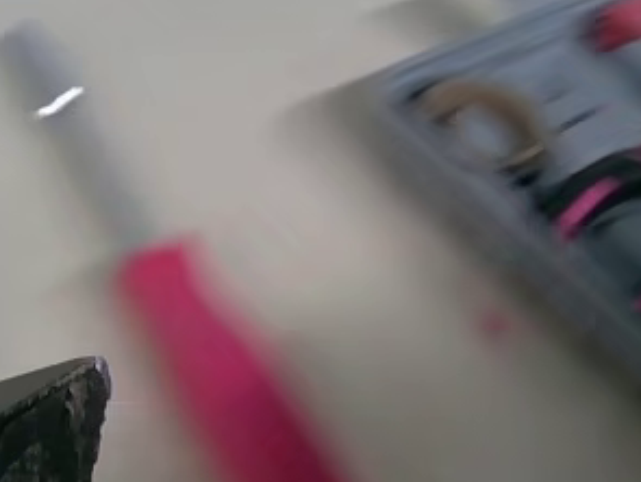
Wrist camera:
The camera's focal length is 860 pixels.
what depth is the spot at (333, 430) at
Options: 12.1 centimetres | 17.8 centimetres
17.8 centimetres
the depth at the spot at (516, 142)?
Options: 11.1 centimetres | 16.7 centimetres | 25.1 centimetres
25.1 centimetres
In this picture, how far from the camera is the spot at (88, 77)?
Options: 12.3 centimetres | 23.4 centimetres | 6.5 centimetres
23.4 centimetres
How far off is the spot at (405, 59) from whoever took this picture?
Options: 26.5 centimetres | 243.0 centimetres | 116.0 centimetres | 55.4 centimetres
26.5 centimetres
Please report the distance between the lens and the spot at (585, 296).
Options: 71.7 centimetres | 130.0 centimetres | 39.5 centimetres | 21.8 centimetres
21.8 centimetres
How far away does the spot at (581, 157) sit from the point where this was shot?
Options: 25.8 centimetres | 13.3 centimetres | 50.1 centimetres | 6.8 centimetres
25.8 centimetres
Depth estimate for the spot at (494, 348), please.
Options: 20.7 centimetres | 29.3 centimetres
20.7 centimetres
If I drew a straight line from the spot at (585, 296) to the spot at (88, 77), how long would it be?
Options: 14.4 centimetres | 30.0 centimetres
14.4 centimetres
